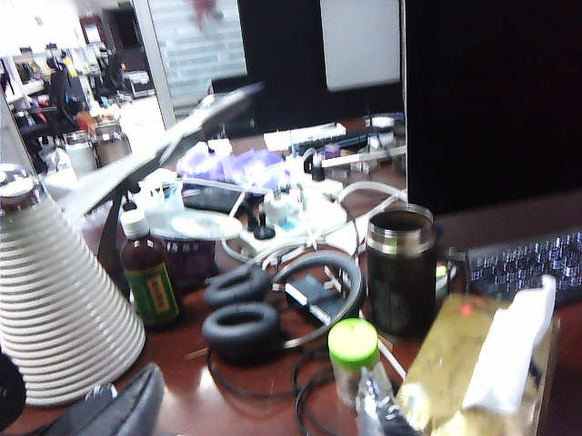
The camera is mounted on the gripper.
farther from camera: point column 30, row 122 or point column 236, row 193? Reply in plain English.

Probably point column 30, row 122.

Could you estimate how far point column 36, row 302 is from the camera? Reply in plain English.

The camera is 0.464 m from point column 36, row 302.

Give me the range from the camera to point column 224, row 35. Reply in plain English.

Its depth is about 2.420 m.

Which lies at the greater depth: point column 154, row 213 or point column 16, row 222? Reply in plain English.

Point column 154, row 213 is more distant.

What's the depth to point column 287, row 338? Reply in plain English.

Around 0.548 m.

I need the actual distance from point column 16, row 222 to point column 236, row 193, not the on-screen one. Reply in plain English.

I get 0.541 m.

